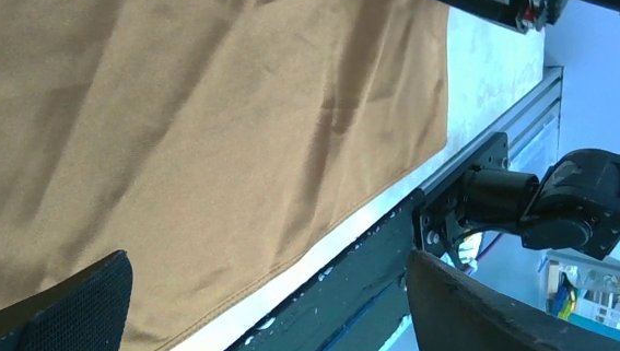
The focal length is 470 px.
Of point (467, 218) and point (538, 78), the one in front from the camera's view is point (467, 218).
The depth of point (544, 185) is forty-five centimetres.
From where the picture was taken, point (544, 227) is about forty-two centimetres away.
